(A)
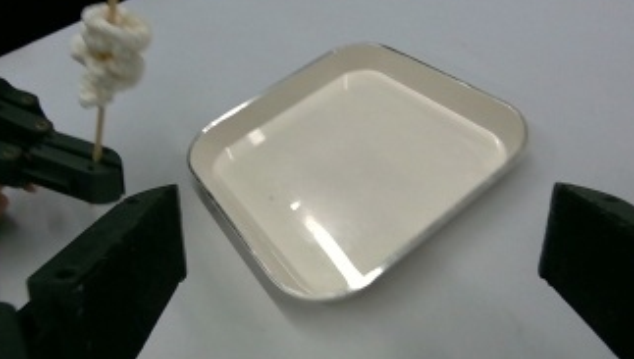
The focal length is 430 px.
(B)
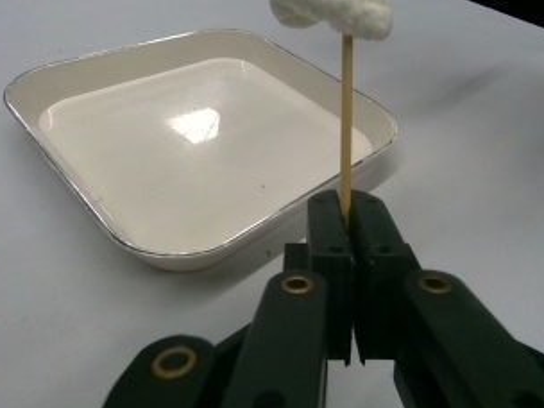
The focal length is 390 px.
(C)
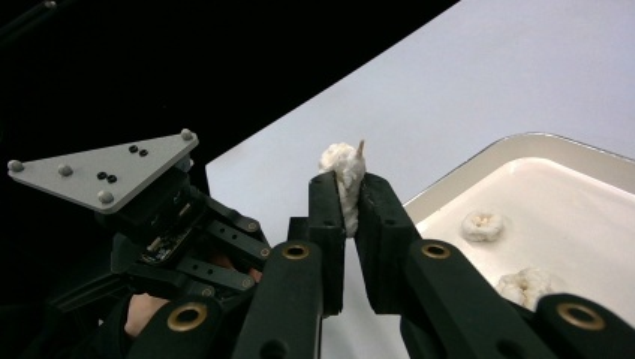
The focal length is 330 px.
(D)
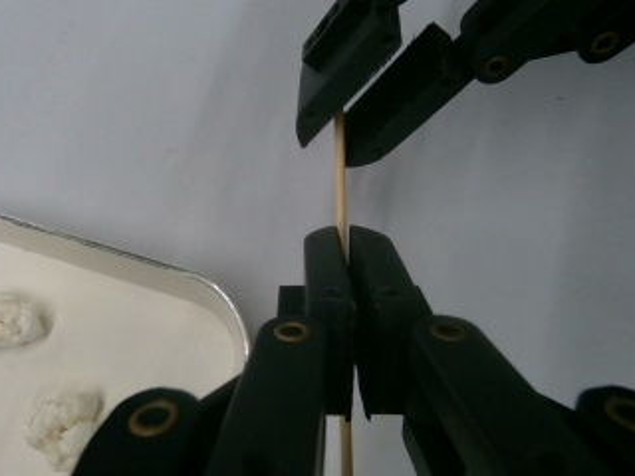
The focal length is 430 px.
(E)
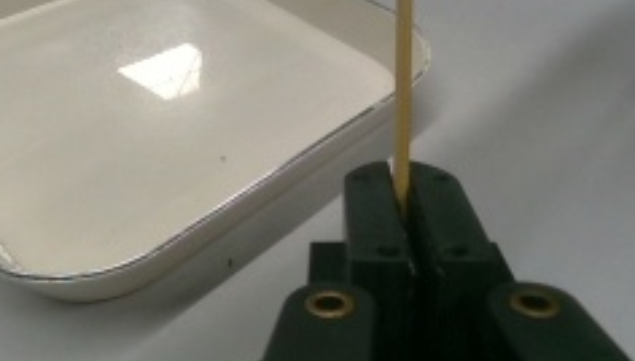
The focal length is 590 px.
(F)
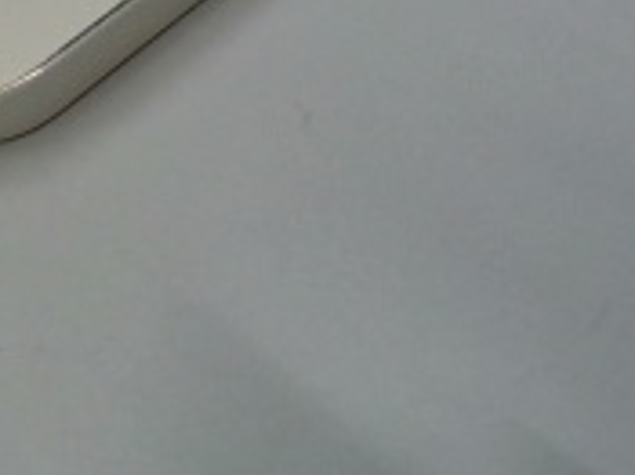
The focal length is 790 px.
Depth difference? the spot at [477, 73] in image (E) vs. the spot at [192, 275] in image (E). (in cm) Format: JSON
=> {"value_cm": 6.9}
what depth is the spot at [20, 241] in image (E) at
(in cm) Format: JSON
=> {"value_cm": 15.0}
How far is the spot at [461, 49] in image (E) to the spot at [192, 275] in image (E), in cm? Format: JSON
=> {"value_cm": 14.1}
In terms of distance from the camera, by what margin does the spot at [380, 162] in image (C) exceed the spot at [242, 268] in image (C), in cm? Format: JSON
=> {"value_cm": 9.6}
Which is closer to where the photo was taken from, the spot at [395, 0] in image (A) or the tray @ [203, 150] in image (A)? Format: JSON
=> {"value": "tray @ [203, 150] in image (A)"}
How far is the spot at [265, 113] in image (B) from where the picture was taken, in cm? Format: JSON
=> {"value_cm": 22.3}
